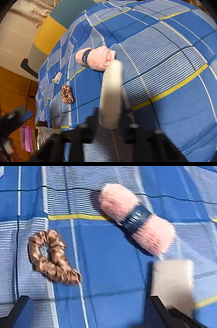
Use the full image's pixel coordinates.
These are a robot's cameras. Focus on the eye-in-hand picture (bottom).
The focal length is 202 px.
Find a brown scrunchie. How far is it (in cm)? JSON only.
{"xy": [52, 256], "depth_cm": 23.7}
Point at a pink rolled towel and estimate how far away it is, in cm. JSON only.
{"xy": [135, 219], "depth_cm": 26.8}
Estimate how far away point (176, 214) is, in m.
0.34
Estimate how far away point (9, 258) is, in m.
0.23
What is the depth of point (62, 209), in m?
0.28
